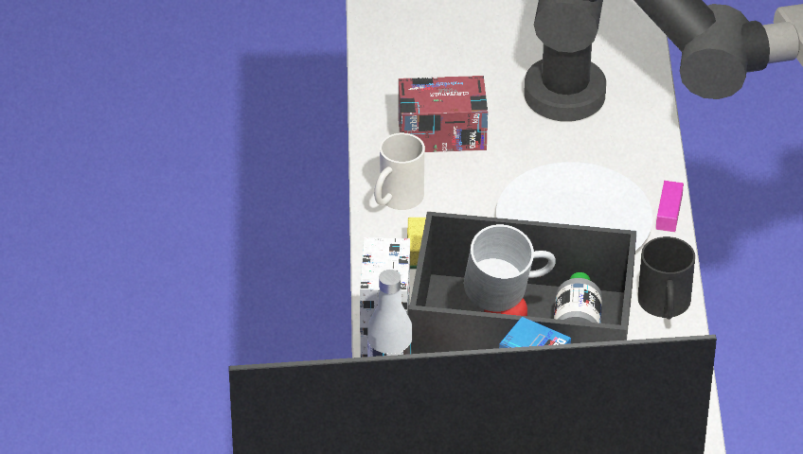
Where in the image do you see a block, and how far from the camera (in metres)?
(669,206), 4.346 metres

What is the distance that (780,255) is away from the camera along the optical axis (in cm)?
533.8

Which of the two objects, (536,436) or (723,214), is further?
(723,214)

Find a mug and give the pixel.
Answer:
[666, 276]

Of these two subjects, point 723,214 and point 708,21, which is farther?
point 723,214

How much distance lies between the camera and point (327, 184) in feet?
17.95

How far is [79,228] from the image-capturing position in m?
5.38

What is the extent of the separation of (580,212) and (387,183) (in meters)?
0.29

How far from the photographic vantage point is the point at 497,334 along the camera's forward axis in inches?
160.19

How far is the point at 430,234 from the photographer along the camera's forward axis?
4198mm

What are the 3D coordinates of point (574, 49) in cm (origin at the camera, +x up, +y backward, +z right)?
(26.7, -443.5, 26.0)

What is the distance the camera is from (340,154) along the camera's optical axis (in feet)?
18.15

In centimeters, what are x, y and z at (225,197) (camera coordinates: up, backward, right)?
(5.5, -544.5, -32.5)

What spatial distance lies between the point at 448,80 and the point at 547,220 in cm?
28.3

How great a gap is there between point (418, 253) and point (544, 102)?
15.25 inches

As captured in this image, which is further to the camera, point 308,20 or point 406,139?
point 308,20

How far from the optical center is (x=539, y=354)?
11.497 feet

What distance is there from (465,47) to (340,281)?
0.77 meters

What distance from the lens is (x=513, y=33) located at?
4.68 metres
